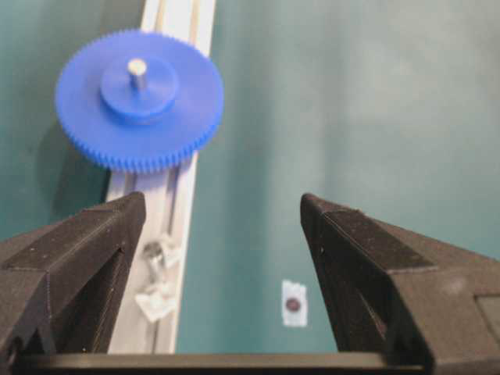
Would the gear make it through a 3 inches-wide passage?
No
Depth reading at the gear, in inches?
The gear sits about 13.3 inches away.
